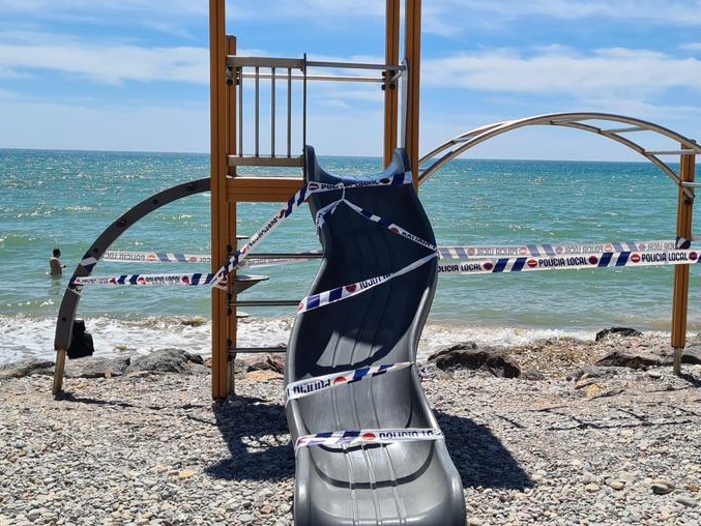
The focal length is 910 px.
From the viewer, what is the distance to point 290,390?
559cm

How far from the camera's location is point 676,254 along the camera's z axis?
7.17 m

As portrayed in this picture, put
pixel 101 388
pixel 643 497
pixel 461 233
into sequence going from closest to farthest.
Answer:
1. pixel 643 497
2. pixel 101 388
3. pixel 461 233

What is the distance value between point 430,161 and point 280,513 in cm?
328

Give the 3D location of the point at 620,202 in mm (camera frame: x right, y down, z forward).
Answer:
(16704, -3763, 55122)

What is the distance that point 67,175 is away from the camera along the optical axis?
266 ft

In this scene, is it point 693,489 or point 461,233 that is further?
point 461,233

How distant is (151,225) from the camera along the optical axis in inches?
1489

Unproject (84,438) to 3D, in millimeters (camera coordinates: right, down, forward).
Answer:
(-1853, 1232, 6602)

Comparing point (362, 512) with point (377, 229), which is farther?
point (377, 229)

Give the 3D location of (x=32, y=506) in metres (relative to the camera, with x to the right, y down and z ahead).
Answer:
(-1.76, 1.36, 5.28)

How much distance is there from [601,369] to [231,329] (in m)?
4.45

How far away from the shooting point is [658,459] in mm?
5873

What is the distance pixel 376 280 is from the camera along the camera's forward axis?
255 inches

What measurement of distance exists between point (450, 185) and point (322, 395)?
70.8 m

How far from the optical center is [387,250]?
6954 millimetres

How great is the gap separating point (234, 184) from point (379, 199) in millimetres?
1141

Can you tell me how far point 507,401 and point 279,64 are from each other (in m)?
3.48

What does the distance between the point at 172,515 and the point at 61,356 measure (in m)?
3.61

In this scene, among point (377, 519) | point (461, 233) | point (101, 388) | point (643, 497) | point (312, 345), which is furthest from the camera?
point (461, 233)

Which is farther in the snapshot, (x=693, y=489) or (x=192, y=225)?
(x=192, y=225)

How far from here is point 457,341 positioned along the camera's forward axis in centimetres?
1449

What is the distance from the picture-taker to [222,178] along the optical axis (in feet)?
23.9
